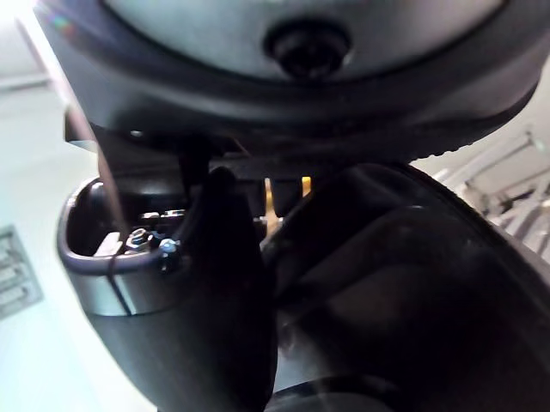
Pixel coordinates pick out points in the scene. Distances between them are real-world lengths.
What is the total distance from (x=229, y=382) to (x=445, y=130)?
0.09m

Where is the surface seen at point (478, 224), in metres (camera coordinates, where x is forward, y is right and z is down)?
(0.082, 0.063, 0.004)

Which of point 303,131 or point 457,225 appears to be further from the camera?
point 457,225

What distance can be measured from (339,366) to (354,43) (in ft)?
0.30

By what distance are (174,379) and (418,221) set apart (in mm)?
85

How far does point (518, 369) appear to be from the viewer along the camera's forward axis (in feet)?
0.23

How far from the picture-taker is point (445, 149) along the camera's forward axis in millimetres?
72

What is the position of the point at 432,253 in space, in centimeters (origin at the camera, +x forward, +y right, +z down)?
(8.4, 4.9, 1.4)

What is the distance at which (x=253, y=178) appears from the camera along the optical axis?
8.2 centimetres

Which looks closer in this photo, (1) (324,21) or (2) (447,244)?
(1) (324,21)

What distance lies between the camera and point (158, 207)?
0.210 feet

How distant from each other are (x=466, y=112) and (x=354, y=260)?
0.05 metres

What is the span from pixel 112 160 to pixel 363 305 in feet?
0.28

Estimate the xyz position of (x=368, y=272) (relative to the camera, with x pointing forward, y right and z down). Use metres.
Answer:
(0.089, 0.030, 0.021)

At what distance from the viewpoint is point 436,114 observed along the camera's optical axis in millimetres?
60

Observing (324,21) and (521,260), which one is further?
(521,260)

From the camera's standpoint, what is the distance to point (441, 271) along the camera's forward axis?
3.22 inches

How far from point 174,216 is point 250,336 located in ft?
0.13

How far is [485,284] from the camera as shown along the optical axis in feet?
0.25

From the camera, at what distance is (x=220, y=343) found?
0.07m

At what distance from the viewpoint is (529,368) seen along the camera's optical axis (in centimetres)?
7.0
